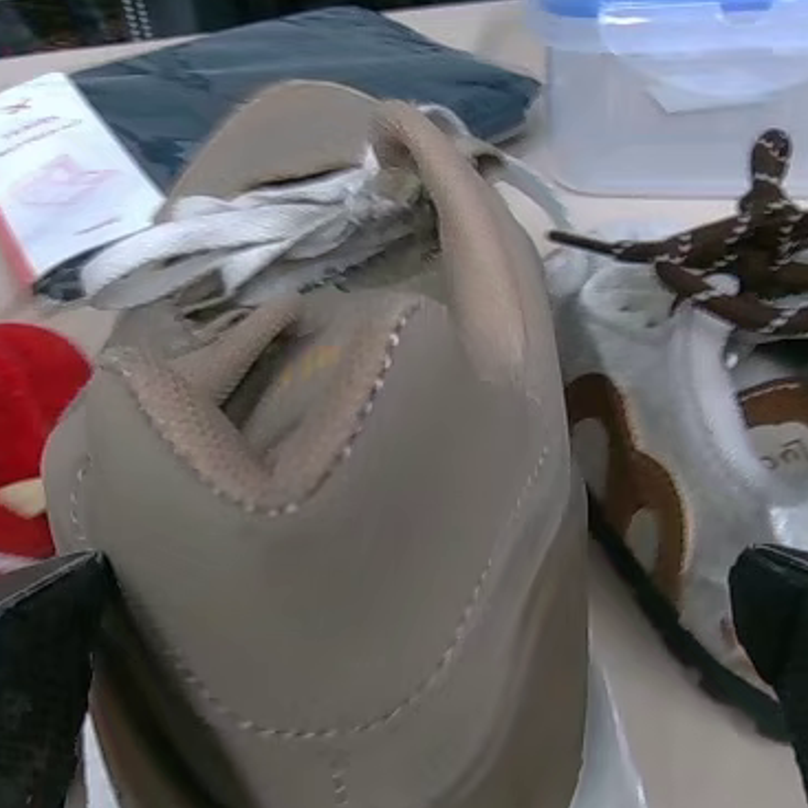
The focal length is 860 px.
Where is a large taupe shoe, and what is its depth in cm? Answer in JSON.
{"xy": [309, 454], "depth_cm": 8.1}
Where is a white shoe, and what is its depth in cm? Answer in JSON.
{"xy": [793, 404], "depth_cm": 18.4}
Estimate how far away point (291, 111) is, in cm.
14.5
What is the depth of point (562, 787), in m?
0.116
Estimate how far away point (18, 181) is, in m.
0.369
